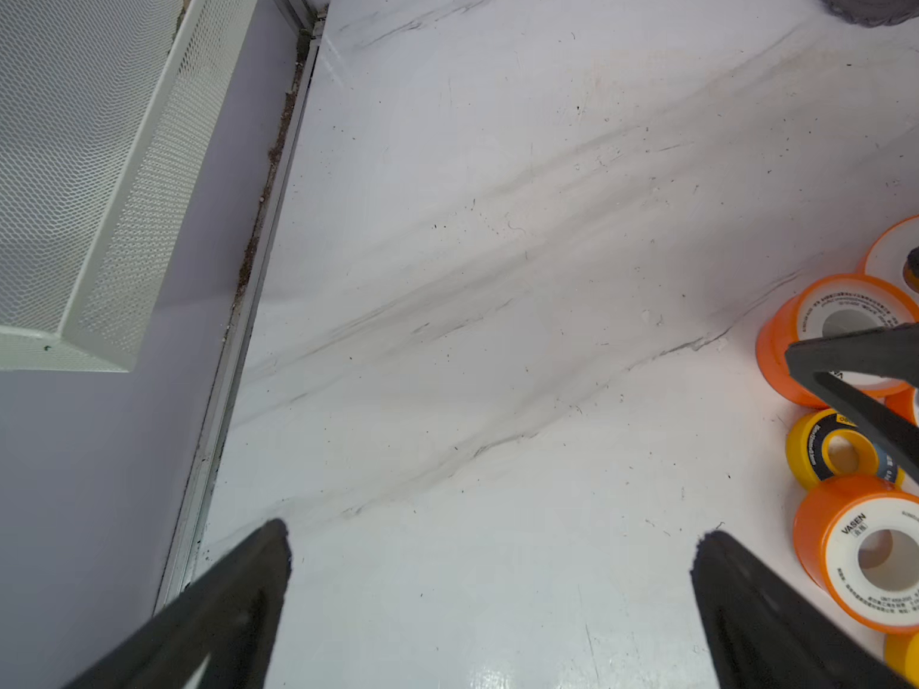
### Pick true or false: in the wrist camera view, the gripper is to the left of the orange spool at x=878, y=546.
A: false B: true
B

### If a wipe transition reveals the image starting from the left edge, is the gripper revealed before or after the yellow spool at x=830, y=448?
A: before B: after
A

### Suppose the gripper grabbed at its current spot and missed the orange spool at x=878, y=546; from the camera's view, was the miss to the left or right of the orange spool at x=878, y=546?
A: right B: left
B

